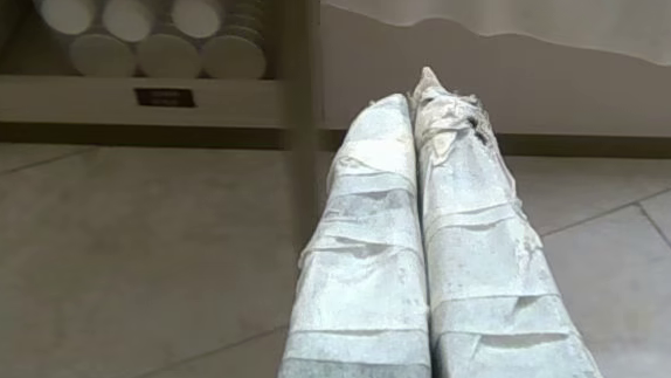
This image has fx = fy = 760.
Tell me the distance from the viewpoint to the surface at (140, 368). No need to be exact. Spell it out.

eighty centimetres

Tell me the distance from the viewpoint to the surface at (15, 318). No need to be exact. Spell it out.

eighty-three centimetres

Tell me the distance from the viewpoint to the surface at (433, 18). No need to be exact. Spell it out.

seventy-seven centimetres

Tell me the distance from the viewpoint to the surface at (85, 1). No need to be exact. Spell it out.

eighty-five centimetres

